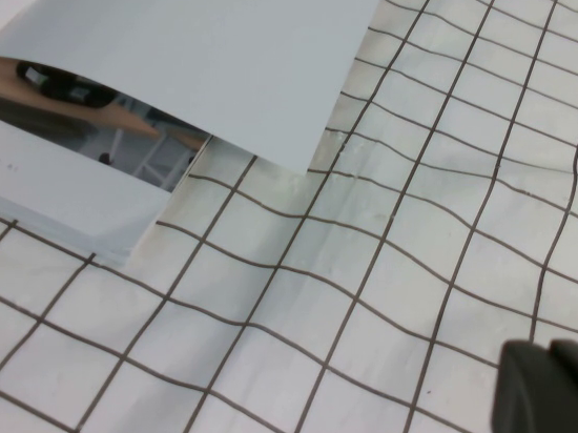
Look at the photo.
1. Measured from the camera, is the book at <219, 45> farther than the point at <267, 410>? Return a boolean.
True
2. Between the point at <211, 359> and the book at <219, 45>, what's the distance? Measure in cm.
Somewhere around 21 cm.
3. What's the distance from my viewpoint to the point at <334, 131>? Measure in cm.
Around 42 cm.
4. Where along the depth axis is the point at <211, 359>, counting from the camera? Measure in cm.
The point at <211, 359> sits about 32 cm away.
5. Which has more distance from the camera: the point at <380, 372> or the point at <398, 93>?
I think the point at <398, 93>.
